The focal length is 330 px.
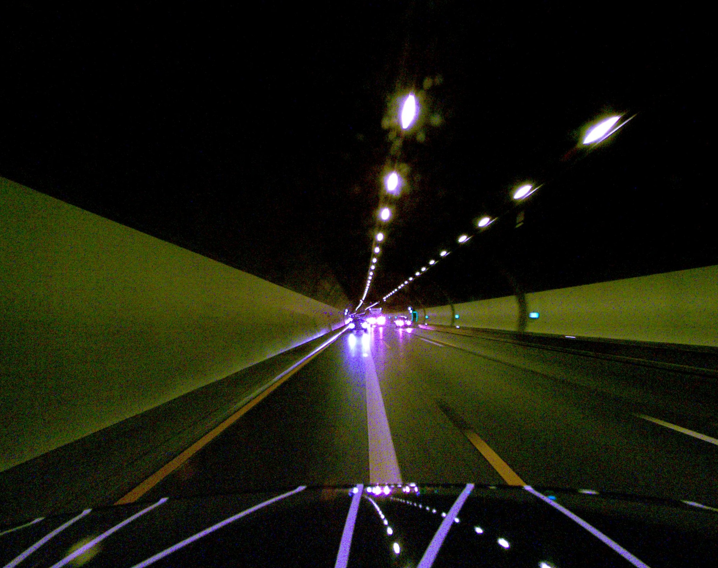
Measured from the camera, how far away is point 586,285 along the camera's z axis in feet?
60.2

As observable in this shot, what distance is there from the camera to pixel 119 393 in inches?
190

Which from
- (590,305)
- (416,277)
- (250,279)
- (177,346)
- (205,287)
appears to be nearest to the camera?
(177,346)

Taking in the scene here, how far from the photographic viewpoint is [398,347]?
1797cm

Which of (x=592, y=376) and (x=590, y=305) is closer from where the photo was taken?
(x=592, y=376)

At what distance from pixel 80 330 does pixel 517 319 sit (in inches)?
1121

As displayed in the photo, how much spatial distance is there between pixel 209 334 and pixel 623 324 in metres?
18.6

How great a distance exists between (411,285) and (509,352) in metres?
43.2

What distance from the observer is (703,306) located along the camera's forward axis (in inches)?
484

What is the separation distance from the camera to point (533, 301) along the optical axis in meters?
24.5

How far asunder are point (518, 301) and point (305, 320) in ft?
57.4

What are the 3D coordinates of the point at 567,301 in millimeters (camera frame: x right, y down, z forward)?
(13057, 1184, 20432)

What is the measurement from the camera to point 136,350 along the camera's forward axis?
17.8 ft

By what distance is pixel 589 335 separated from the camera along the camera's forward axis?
18.1 m

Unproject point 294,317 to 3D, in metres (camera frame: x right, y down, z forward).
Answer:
(-3.64, 1.91, 18.29)

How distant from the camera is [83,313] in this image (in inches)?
179

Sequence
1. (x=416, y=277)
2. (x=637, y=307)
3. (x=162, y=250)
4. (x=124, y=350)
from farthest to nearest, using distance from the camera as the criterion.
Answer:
(x=416, y=277) → (x=637, y=307) → (x=162, y=250) → (x=124, y=350)

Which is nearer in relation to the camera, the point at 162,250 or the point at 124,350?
the point at 124,350

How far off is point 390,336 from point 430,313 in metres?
34.6

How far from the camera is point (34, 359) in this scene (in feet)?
12.4

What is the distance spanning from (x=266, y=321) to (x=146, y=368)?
7.40 metres

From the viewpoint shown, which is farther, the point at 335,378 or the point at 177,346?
the point at 335,378

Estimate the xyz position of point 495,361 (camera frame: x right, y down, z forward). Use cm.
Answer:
(501, 285, 1176)
